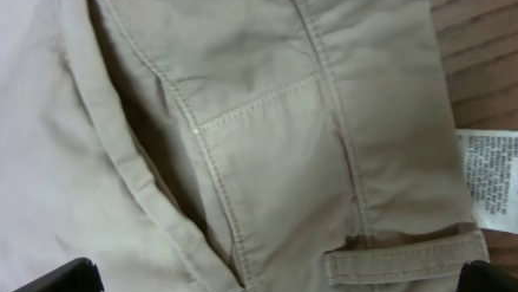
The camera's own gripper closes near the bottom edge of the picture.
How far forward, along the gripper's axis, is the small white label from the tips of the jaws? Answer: about 70 millimeters
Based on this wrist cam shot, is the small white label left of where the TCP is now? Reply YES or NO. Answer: NO
